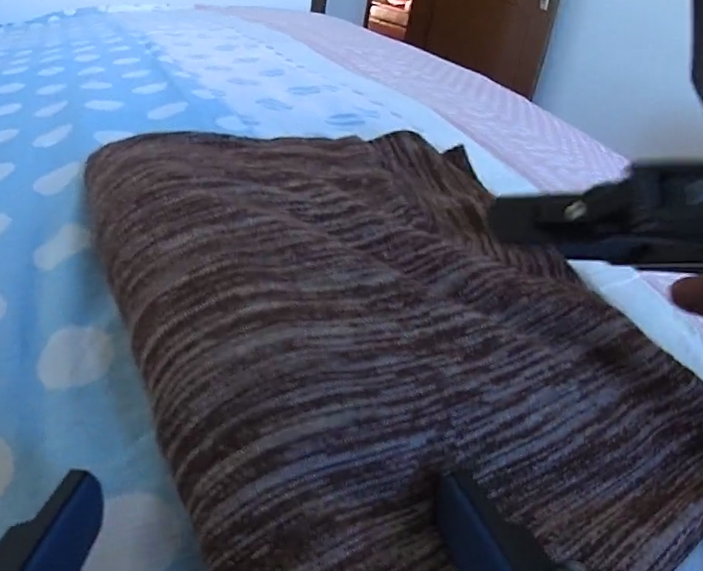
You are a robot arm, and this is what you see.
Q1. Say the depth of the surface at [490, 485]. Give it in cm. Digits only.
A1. 11.5

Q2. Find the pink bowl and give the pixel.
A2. Not visible.

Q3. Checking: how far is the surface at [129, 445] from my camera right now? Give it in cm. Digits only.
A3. 12.4

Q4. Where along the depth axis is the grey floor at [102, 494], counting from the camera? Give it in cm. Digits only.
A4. Not in the image.

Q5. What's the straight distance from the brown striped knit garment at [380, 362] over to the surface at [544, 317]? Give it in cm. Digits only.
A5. 8.1

